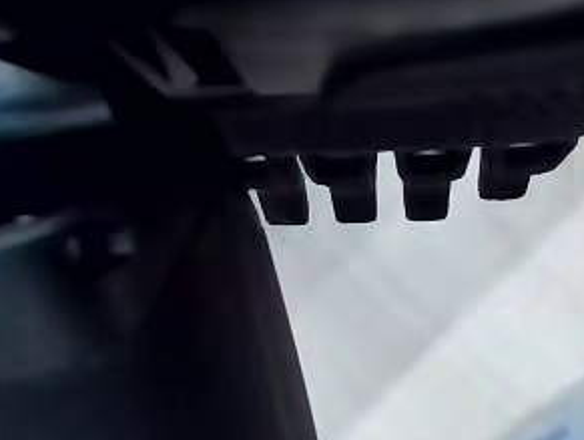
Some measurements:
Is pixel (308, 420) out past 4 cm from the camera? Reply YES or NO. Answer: YES
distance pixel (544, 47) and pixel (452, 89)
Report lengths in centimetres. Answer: 0.9 cm
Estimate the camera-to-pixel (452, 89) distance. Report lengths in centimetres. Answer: 5.5 cm
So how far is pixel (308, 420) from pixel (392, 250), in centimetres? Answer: 31.1 cm
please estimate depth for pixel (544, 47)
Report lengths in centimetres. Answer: 4.9 cm
